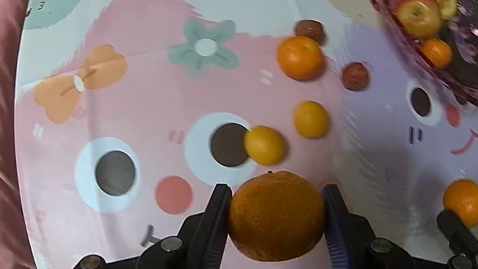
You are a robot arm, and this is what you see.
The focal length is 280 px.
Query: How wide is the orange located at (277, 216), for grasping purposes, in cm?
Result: 3.5 centimetres.
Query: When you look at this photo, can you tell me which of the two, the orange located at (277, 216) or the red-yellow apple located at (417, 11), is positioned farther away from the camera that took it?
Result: The red-yellow apple.
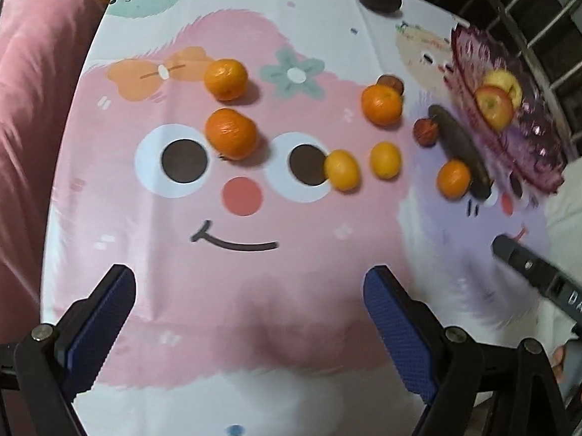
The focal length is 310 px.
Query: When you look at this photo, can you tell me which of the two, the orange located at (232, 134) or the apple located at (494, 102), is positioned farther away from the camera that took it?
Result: The apple.
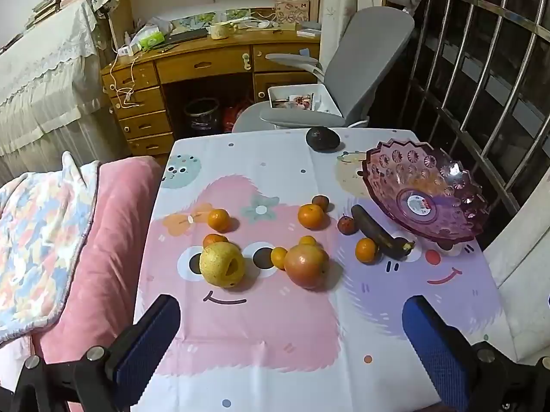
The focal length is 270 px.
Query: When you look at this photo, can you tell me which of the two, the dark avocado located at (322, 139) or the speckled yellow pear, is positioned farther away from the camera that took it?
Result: The dark avocado.
